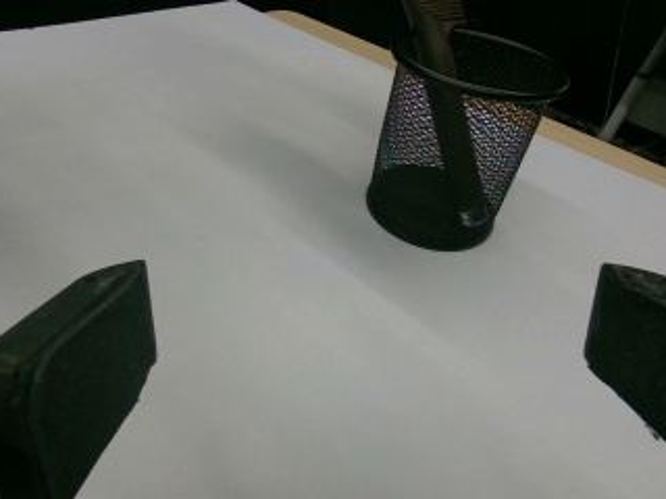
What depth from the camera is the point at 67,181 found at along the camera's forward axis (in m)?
0.27

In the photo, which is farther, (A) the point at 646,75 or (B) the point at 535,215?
(A) the point at 646,75

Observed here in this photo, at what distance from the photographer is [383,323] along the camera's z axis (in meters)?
0.22

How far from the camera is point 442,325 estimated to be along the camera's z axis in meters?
0.23

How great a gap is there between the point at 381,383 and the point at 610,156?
0.36 m

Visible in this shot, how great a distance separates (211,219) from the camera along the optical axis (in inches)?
10.31

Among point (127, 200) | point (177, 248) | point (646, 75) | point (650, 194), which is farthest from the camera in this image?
point (646, 75)

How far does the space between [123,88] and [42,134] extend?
8.4cm

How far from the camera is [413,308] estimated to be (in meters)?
0.23

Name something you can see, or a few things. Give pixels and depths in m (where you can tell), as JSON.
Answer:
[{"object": "mesh cup", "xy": [454, 156]}, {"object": "dark flat stick", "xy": [450, 115], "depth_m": 0.213}]

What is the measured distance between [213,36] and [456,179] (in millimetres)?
353

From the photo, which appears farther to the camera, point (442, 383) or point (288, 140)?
point (288, 140)

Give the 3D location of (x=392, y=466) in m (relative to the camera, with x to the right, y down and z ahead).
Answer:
(0.023, 0.083, 0.172)

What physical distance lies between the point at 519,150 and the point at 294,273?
133 mm

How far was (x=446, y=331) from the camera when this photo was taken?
8.82 inches

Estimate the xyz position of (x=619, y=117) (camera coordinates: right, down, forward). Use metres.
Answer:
(0.910, -0.420, 1.438)

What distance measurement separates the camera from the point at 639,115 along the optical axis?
1439 mm

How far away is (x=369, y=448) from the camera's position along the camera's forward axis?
17.6 centimetres
